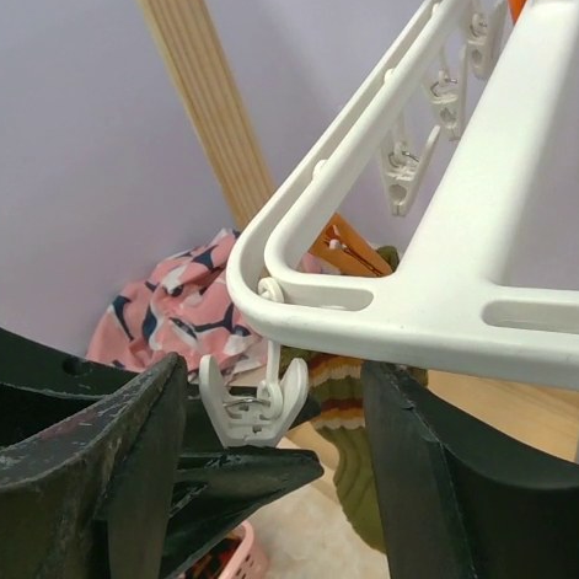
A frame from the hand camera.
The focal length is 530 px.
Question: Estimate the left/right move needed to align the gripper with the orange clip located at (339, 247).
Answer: Seen from the wrist camera, the orange clip located at (339, 247) is offset from the fingertips by 24 millimeters right.

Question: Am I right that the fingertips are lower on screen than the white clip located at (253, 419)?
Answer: No.

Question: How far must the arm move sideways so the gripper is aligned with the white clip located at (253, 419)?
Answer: Relative to the jaws, the side-to-side position of the white clip located at (253, 419) is 8 millimeters left.

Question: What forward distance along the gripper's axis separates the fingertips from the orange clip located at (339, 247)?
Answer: Along where the gripper points, the separation between its tips and the orange clip located at (339, 247) is 73 millimeters.

